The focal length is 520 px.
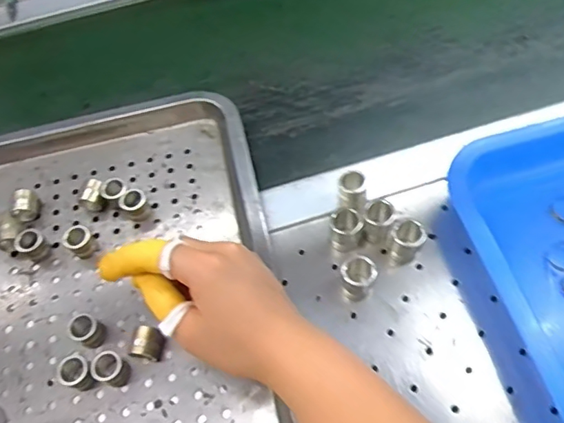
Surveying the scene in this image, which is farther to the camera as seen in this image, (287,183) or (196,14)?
(196,14)

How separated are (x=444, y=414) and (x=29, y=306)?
0.308m

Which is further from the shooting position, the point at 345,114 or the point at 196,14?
the point at 196,14

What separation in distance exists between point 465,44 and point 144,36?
326mm

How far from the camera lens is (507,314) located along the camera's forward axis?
1.198 ft

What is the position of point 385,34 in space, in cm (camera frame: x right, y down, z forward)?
(10.3, -17.7, 52.4)

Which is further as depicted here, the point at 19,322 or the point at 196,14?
the point at 196,14

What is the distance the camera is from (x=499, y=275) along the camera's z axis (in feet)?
1.227

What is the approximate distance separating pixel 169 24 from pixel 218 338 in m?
0.390

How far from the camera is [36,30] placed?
1.883 feet

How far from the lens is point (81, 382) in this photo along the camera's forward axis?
352 mm

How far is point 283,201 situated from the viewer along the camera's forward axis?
424mm

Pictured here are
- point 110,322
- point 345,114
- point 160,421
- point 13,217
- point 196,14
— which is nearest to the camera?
point 160,421

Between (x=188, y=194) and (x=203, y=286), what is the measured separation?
0.517 ft

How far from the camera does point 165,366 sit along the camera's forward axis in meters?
0.366

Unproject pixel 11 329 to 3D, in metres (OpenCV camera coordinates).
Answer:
(-0.202, 0.088, 0.389)

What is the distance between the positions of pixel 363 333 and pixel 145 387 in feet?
0.510

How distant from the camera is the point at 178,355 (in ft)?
1.214

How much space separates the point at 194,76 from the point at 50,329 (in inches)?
10.64

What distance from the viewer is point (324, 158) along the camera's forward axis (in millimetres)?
449

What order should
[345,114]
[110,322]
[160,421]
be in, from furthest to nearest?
[345,114]
[110,322]
[160,421]

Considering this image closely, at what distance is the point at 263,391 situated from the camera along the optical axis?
1.140 feet

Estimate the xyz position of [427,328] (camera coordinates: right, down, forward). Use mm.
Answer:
(102, 82, 366)
